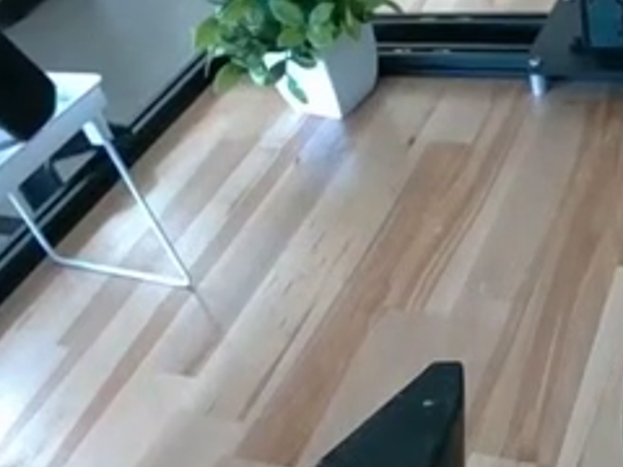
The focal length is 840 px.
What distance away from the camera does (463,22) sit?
74.0cm

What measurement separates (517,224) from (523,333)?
0.321 ft

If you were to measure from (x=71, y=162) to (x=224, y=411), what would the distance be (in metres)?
0.310

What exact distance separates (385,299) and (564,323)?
115 millimetres

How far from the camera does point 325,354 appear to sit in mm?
503

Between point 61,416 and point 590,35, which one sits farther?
point 590,35

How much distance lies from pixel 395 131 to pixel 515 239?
172 millimetres

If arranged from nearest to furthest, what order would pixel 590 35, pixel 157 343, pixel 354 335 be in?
1. pixel 354 335
2. pixel 157 343
3. pixel 590 35

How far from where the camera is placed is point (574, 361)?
44.1cm

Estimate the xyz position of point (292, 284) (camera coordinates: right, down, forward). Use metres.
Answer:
(-0.010, 0.034, 0.560)

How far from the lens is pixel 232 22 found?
649mm

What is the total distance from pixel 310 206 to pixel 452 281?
0.144 metres

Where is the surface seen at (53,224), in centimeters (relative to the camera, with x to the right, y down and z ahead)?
(-18.7, -0.6, 67.3)

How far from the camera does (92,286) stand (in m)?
0.619

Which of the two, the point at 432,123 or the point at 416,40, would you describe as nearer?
the point at 432,123

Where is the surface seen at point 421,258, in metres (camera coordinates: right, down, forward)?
(0.073, 0.016, 0.544)

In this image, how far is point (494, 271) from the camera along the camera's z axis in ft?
1.683

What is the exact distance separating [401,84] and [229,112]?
152 mm

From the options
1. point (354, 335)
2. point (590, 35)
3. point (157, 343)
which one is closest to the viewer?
point (354, 335)

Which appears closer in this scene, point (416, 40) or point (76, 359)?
point (76, 359)

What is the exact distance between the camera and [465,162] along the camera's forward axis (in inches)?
23.95

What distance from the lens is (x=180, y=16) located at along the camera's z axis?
10.464 ft

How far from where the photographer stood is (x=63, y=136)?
1.614 feet
